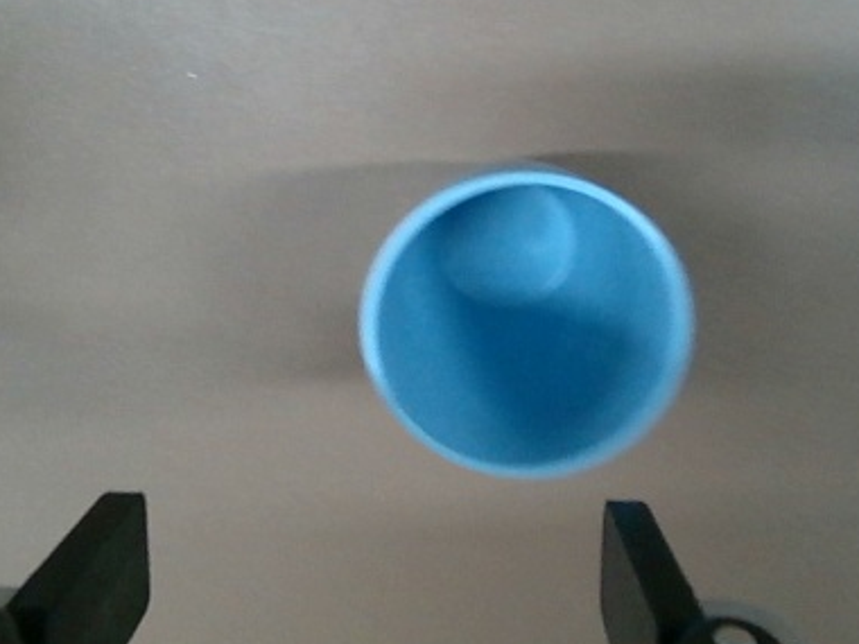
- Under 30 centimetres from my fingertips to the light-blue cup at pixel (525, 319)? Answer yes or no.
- Yes.
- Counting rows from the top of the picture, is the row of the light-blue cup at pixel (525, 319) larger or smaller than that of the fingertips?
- Smaller.
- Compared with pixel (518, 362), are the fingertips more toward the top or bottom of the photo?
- Bottom.
